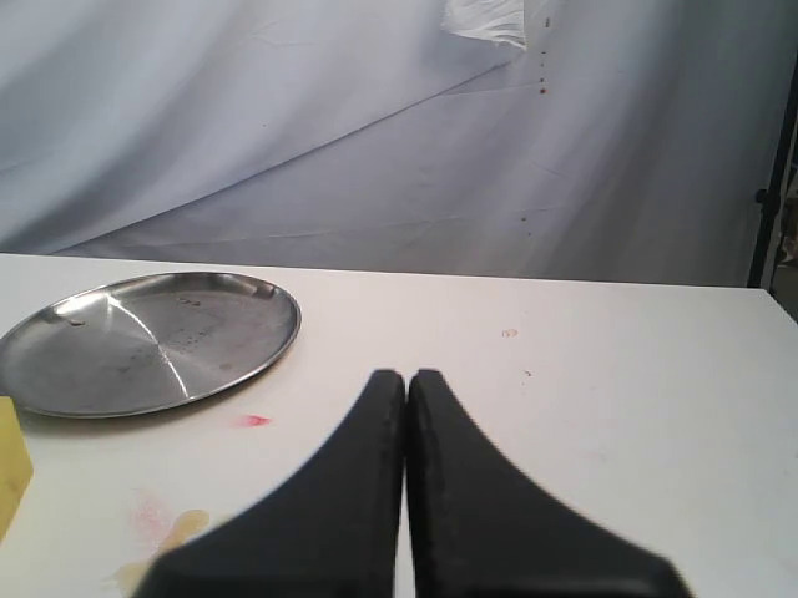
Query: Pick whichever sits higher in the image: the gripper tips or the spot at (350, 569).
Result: The gripper tips.
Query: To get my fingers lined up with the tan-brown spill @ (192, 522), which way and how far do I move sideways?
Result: Left: 4.9 in.
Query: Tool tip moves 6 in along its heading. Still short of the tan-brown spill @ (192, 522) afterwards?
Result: Yes.
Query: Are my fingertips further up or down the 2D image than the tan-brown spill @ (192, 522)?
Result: Up.
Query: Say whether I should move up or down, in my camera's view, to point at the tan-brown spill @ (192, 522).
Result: Down.
